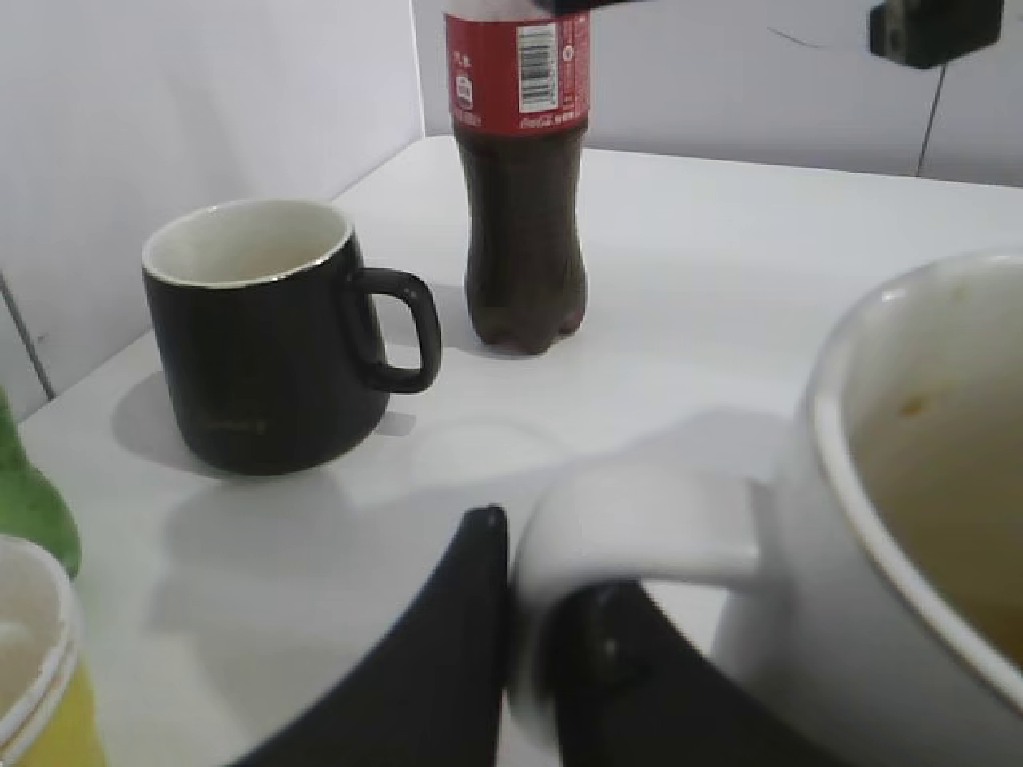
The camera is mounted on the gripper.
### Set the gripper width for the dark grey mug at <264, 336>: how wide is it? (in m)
Something like 0.107 m.

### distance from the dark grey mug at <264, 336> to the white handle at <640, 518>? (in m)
0.231 m or so.

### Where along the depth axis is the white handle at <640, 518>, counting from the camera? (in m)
0.089 m, roughly.

